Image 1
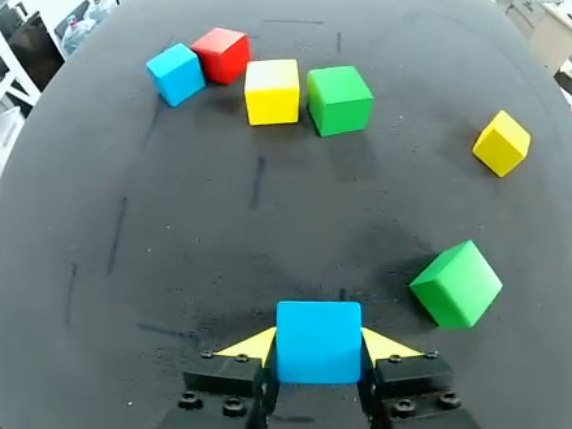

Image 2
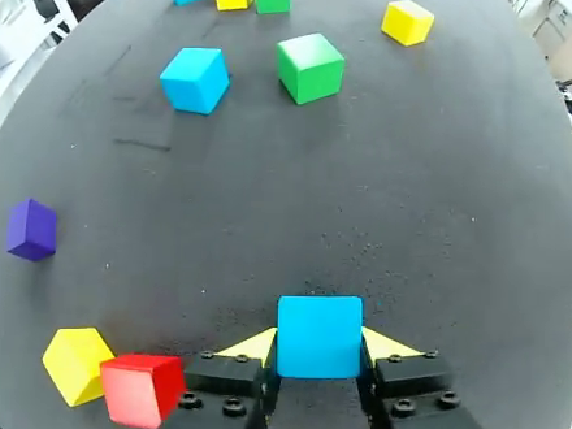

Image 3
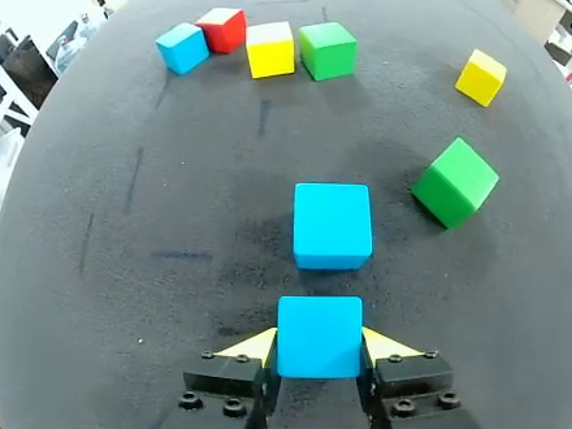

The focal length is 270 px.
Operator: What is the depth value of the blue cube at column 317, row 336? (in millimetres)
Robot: roughly 90 mm
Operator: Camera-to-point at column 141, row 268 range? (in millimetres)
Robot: roughly 135 mm
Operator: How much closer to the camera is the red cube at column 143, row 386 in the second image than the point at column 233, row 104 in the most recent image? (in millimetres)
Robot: 87 mm
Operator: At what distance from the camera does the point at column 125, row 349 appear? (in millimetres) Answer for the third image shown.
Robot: roughly 119 mm
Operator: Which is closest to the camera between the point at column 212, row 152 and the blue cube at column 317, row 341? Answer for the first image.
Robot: the blue cube at column 317, row 341
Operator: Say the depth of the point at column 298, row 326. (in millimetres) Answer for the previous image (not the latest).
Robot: roughly 93 mm
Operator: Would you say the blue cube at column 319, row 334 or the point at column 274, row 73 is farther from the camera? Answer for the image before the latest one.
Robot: the point at column 274, row 73
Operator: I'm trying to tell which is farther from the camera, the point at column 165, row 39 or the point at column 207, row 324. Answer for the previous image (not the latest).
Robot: the point at column 165, row 39
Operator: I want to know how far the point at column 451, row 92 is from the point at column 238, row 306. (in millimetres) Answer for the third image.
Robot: roughly 206 mm
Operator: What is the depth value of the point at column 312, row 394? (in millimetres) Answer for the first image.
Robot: roughly 110 mm
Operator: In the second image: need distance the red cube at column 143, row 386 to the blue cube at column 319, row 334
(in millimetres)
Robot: roughly 76 mm
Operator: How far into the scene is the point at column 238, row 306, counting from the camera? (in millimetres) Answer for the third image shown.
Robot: roughly 124 mm
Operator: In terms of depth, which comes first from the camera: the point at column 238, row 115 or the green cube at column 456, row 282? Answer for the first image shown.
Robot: the green cube at column 456, row 282
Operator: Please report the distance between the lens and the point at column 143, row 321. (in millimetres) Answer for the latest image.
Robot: roughly 124 mm
